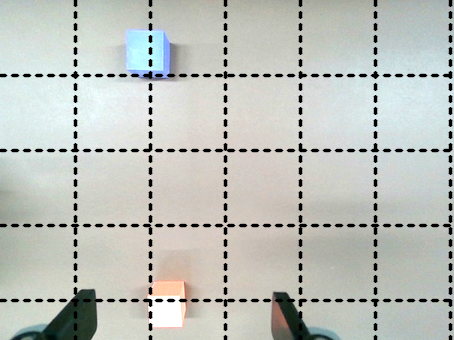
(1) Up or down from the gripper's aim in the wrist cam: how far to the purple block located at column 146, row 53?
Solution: 234 mm up
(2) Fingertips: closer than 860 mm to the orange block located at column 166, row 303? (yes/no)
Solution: yes
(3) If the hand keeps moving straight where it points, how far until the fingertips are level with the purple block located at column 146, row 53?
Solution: about 337 mm
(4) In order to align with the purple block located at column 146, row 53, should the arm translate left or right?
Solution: left
